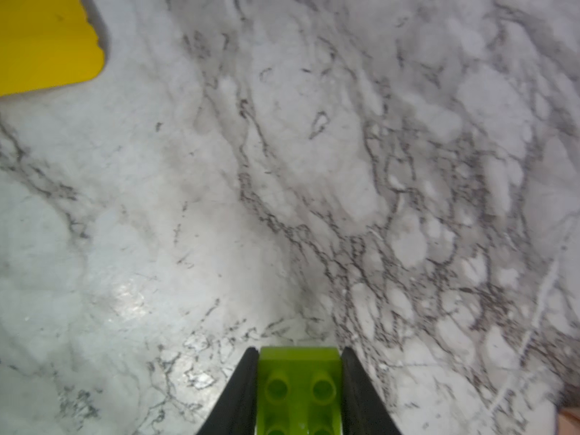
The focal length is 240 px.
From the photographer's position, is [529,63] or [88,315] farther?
[529,63]

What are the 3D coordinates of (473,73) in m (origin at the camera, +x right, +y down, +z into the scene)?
(0.112, -0.082, 0.147)

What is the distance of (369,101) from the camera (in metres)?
0.140

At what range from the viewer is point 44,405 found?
0.122m

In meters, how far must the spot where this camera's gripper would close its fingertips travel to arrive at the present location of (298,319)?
0.042

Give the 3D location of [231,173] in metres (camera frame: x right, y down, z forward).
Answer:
(-0.031, -0.022, 0.133)

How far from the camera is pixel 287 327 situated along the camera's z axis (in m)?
0.134

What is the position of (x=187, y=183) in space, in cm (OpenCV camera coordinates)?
(-5.4, -1.6, 13.0)

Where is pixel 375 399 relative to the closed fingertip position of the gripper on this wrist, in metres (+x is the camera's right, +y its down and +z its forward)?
(0.022, -0.005, -0.026)

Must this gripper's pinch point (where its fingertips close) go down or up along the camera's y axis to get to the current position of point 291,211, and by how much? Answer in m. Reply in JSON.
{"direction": "up", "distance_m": 0.056}

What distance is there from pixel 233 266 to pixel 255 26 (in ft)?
0.401

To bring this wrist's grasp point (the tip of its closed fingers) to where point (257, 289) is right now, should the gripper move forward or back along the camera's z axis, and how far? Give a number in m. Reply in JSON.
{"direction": "forward", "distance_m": 0.040}

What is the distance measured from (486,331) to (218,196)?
17.8 centimetres

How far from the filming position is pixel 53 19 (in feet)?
0.378

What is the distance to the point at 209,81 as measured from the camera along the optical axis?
0.132 meters

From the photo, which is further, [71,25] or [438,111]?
[438,111]

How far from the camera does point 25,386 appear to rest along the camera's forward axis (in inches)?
4.80

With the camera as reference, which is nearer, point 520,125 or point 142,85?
point 142,85

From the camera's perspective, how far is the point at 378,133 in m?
0.141

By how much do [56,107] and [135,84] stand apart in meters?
0.038

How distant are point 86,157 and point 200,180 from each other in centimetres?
5.6

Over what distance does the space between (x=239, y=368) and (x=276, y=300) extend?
0.055 m

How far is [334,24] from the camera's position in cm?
13.9

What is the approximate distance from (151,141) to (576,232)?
0.264m

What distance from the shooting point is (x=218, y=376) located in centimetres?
13.0
